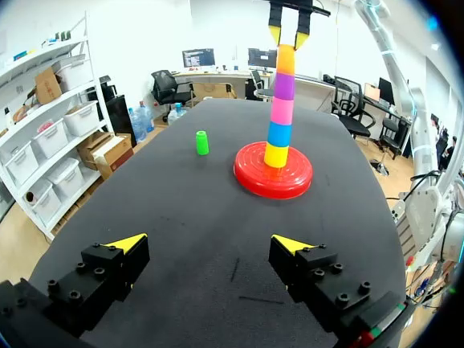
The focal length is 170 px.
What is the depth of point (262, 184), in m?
0.296
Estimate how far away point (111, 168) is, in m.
1.253
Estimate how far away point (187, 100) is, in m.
2.220
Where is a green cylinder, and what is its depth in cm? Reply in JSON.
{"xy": [201, 141], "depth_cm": 40.3}
